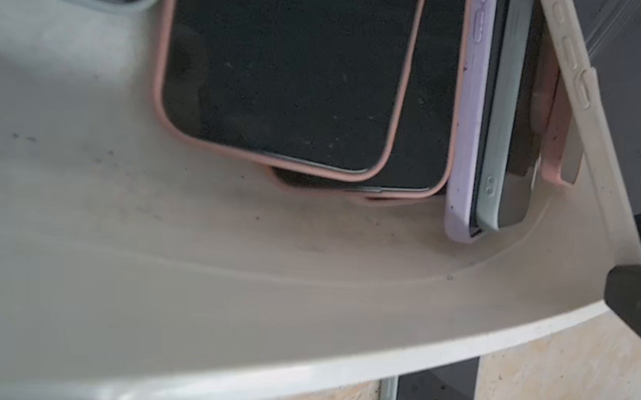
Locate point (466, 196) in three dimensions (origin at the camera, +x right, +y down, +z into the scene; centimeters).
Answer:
(6.3, -0.1, 20.9)

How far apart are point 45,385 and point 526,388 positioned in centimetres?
35.7

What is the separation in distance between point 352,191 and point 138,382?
0.108m

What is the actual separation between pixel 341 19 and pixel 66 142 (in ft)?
0.274

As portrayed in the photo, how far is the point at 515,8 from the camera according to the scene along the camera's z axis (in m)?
0.199

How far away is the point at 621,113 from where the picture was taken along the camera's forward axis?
0.175 meters

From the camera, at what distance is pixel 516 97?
8.23 inches

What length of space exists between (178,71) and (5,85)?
38mm

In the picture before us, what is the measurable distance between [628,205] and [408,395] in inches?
5.84

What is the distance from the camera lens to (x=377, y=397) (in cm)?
26.1

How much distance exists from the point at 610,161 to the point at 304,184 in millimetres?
113

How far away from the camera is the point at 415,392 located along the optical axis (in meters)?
0.265

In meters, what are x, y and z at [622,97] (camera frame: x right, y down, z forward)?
(0.115, -0.037, 0.177)

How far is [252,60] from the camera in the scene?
16.2cm

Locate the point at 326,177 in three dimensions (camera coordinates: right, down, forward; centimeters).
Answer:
(0.4, -0.7, 18.5)

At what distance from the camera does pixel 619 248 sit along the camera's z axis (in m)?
0.170

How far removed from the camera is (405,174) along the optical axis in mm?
199

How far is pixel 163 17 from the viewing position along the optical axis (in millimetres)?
153
